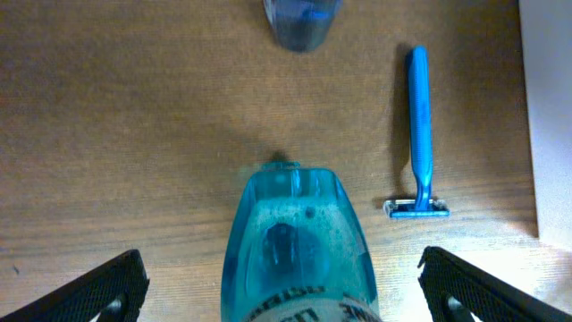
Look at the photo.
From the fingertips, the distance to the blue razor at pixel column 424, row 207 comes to 5 inches.
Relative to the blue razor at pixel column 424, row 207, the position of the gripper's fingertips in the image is lower.
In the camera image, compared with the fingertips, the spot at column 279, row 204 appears higher.
